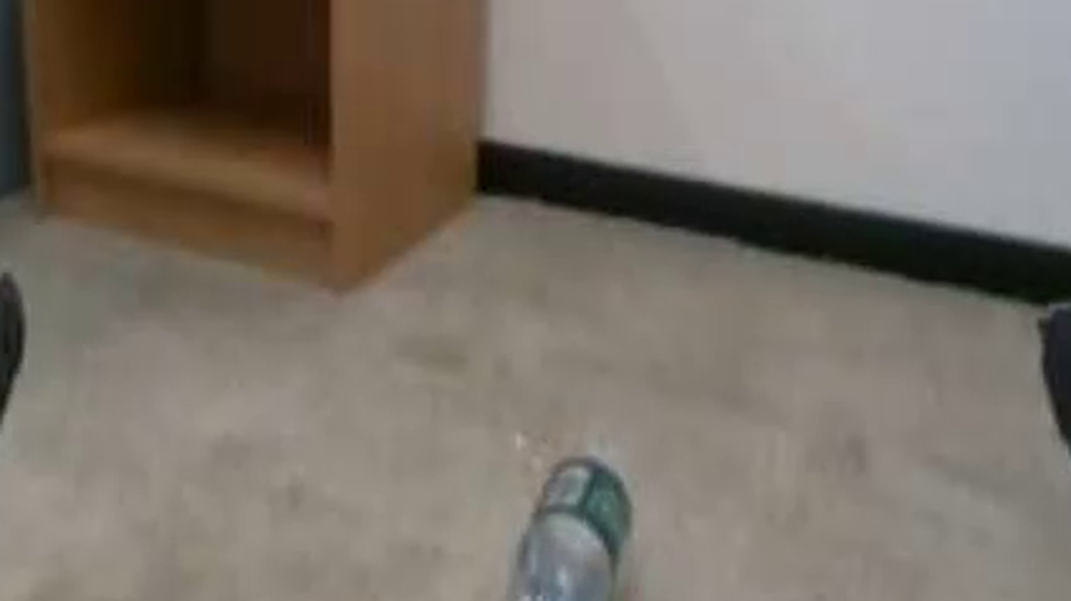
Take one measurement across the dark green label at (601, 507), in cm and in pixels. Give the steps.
Physical size ≈ 5.4 cm
Edges: (552, 478), (630, 524)
Size in the image = √((630 − 552)² + (524 − 478)²) = 91 px
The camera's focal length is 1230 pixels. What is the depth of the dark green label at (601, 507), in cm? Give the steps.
Distance from the camera = focal length × physical size ÷ size in the image = 1230 × 5.4 ÷ 91 = 73.0 cm
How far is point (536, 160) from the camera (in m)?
1.433
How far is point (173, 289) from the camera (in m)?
1.195
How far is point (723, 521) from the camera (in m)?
0.876
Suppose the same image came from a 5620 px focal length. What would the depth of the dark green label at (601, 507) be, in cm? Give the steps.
Distance from the camera = focal length × physical size ÷ size in the image = 5620 × 5.4 ÷ 91 = 333.5 cm
